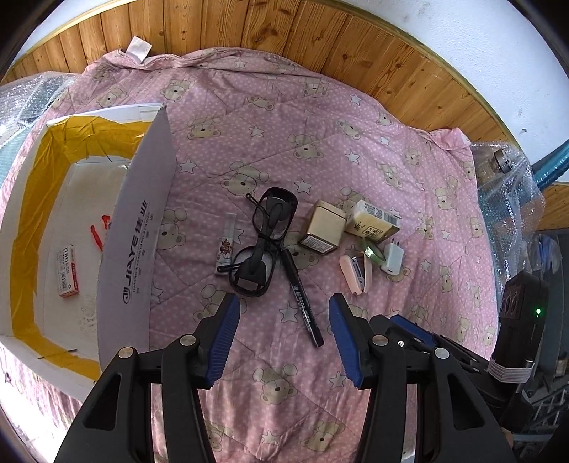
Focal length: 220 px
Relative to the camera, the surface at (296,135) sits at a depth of 35cm.
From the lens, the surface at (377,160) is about 38cm away.
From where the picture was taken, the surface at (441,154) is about 45cm away.
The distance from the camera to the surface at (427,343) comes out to 16cm.
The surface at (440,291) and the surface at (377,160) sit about 29cm from each other.
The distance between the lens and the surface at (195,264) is 26cm.
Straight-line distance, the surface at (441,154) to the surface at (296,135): 42cm.
